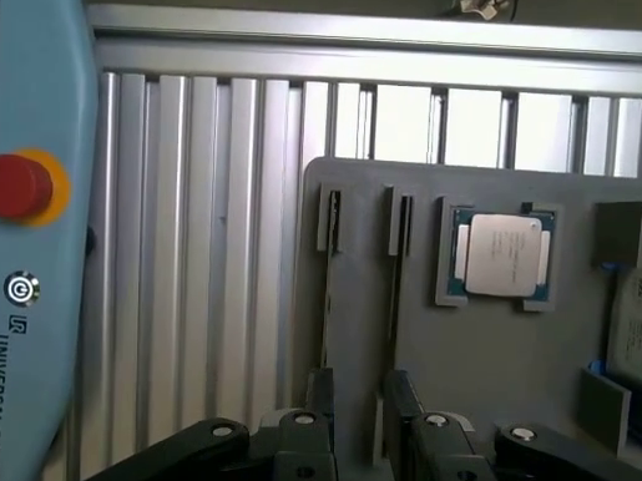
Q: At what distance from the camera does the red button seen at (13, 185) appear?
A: Roughly 213 mm.
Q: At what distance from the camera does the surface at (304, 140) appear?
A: Roughly 277 mm.
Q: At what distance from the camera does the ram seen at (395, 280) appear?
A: Roughly 269 mm.
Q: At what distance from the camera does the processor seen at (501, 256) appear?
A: Roughly 257 mm.
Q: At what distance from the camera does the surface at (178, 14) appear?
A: Roughly 270 mm.
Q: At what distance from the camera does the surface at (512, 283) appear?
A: Roughly 258 mm.
